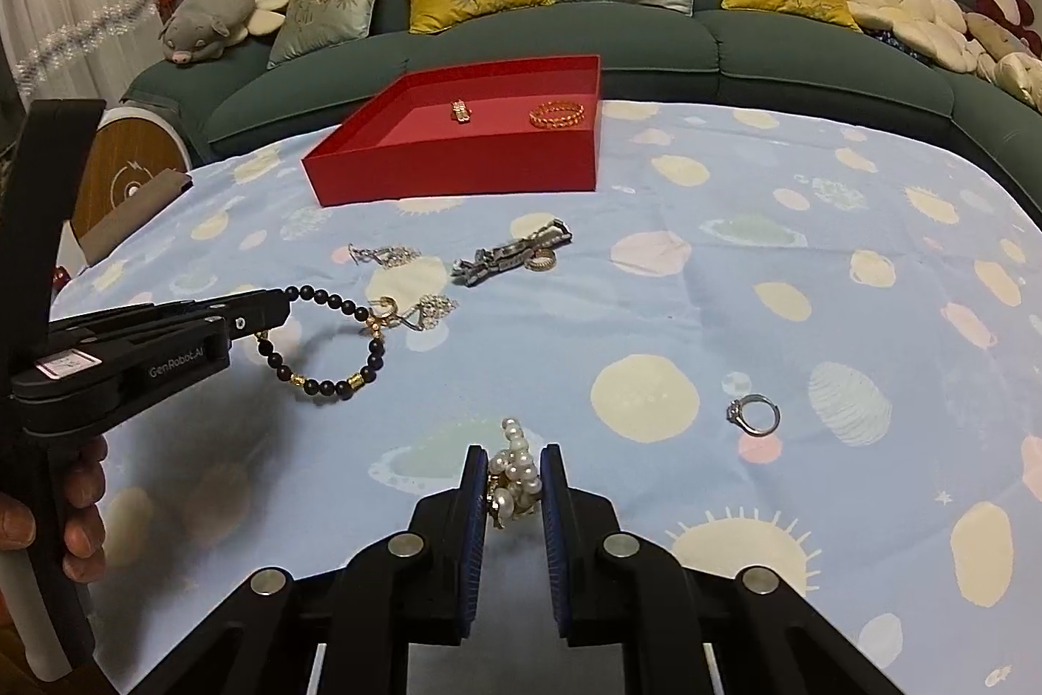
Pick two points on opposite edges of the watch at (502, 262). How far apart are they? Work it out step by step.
True size: about 7.9 cm
Edges: (455, 283), (571, 233)
Size in the image = sqrt((571 - 455)^2 + (283 - 233)^2) = 126 px
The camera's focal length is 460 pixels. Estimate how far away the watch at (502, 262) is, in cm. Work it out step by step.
Distance from the camera = focal length * true size / size in the image = 460 * 7.9 / 126 = 28.8 cm
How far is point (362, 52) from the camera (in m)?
1.01
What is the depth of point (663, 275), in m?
0.25
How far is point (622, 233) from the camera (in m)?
0.28
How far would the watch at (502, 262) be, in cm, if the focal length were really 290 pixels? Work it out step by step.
Distance from the camera = focal length * true size / size in the image = 290 * 7.9 / 126 = 18.2 cm
